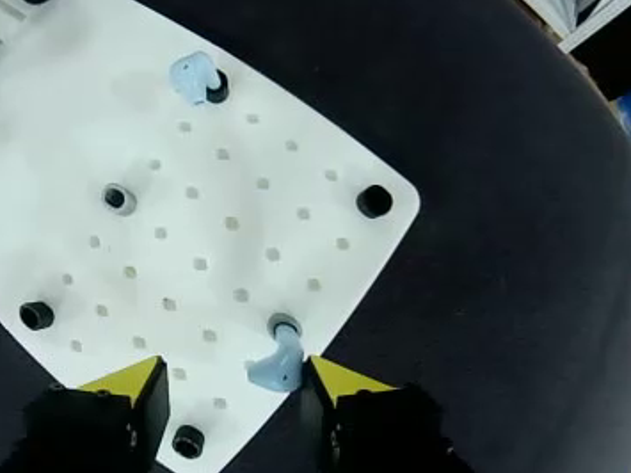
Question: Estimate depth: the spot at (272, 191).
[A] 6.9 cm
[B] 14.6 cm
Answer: [B] 14.6 cm

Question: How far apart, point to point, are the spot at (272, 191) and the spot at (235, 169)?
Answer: 1.7 cm

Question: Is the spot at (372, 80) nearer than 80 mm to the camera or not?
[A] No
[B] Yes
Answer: [A] No

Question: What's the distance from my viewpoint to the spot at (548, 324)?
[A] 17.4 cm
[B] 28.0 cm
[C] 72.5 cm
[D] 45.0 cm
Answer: [A] 17.4 cm

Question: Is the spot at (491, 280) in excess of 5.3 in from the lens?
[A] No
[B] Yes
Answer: [B] Yes

